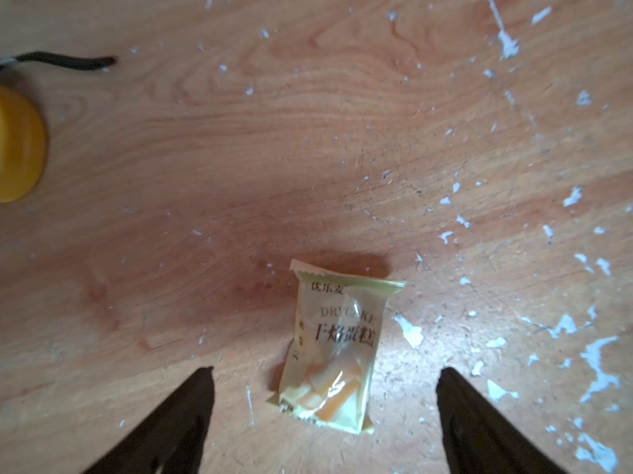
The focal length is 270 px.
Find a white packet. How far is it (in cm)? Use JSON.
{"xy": [323, 389], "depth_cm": 12.1}
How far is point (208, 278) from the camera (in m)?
0.142
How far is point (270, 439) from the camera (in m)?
0.143
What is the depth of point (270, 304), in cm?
14.0
